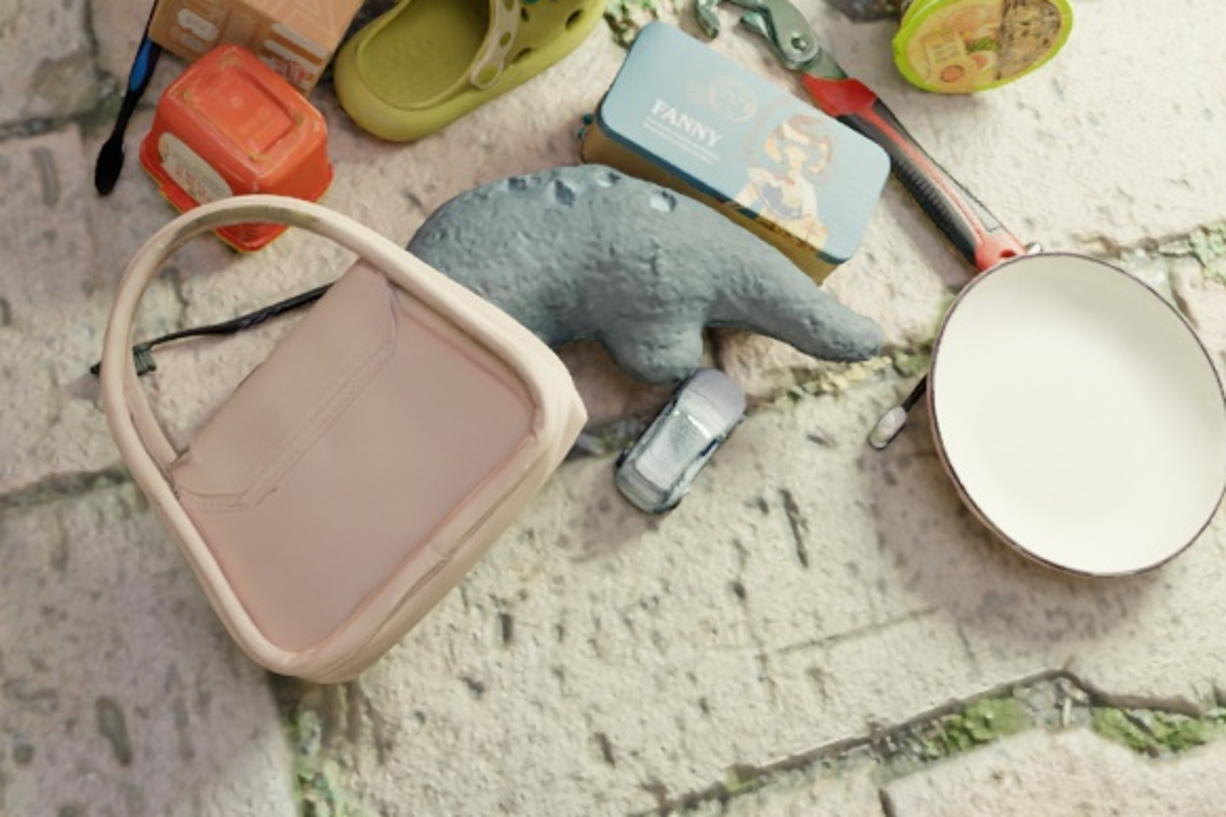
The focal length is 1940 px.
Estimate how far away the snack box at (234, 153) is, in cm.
103.8
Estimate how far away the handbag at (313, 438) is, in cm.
95.0
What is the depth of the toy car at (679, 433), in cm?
105.5
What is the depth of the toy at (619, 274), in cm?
104.3
